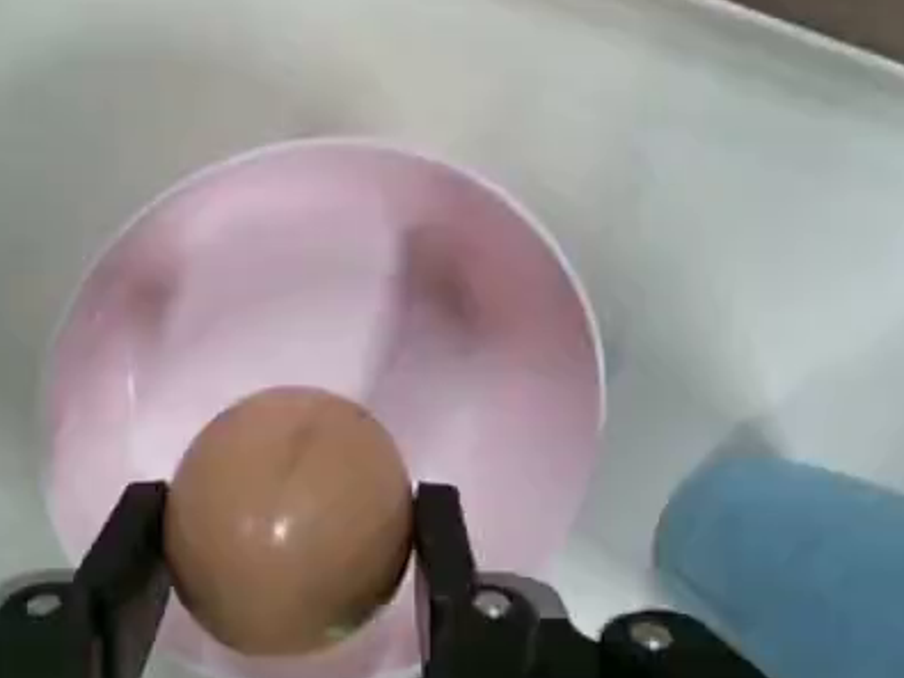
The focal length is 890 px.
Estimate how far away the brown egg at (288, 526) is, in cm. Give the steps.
Actual size ≈ 4.0 cm
Opposite edges: (288, 388), (288, 653)
Size in the image = 653 - 388 = 265 px
Depth = focal length · actual size / size in the image = 890 · 4.0 / 265 = 13.4 cm
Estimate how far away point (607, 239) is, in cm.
23.3
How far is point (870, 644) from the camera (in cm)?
17.3
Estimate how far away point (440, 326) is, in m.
0.22
